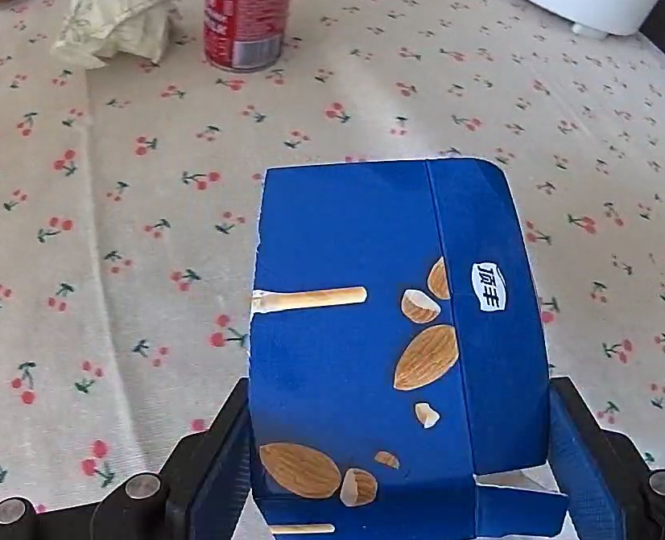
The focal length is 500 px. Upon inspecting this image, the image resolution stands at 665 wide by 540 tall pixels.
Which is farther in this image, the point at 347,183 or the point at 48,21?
the point at 48,21

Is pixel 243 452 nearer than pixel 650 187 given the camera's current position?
Yes

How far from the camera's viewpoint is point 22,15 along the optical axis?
0.283 meters

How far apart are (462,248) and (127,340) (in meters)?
0.137

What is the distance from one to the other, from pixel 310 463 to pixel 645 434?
16.1 cm

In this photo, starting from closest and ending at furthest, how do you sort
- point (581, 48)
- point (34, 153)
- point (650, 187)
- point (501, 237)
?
1. point (501, 237)
2. point (34, 153)
3. point (650, 187)
4. point (581, 48)

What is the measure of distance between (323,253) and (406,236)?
2.0cm

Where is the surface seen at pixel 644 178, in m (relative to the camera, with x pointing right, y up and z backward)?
(0.200, 0.060, -0.270)

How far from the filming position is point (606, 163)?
0.884 ft

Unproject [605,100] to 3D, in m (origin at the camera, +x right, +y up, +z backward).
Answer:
(0.203, 0.129, -0.315)

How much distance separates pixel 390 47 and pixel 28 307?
25.9 centimetres

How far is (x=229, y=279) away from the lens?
8.05 inches

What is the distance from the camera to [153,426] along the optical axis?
0.169 meters

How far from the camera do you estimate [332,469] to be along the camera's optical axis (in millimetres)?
95

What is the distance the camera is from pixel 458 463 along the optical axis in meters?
0.094

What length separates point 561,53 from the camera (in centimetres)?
34.3

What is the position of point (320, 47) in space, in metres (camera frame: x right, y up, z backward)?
(-0.011, 0.140, -0.290)

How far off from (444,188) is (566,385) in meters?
0.058

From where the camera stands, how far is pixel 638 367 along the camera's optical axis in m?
0.191

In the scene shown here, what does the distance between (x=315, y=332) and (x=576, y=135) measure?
0.255 metres

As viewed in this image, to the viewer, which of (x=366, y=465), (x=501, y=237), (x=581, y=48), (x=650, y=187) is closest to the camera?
(x=366, y=465)

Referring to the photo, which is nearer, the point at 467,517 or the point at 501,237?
the point at 467,517

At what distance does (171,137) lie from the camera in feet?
0.789
